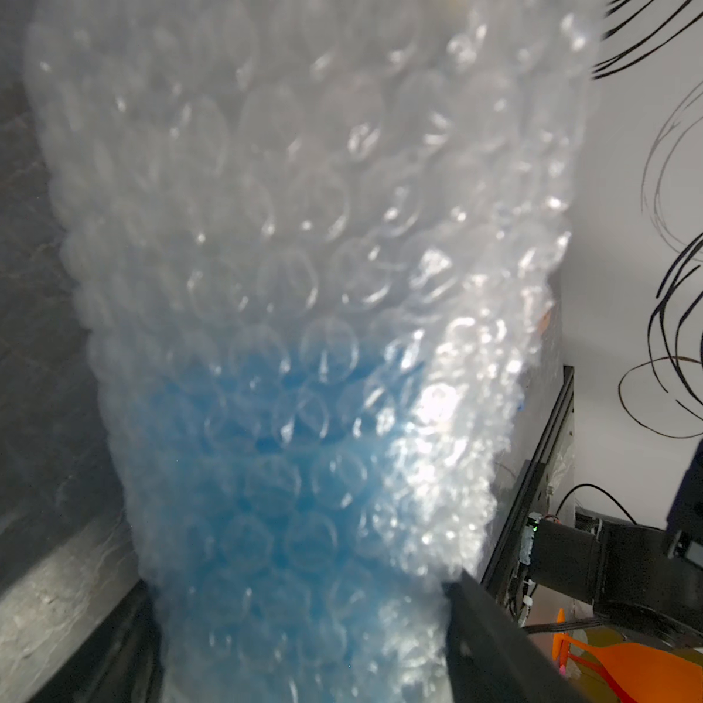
<question>Is the bubble wrap at column 311, row 162 inside 4.7 centimeters of the manipulator's finger tips?</question>
<answer>No.</answer>
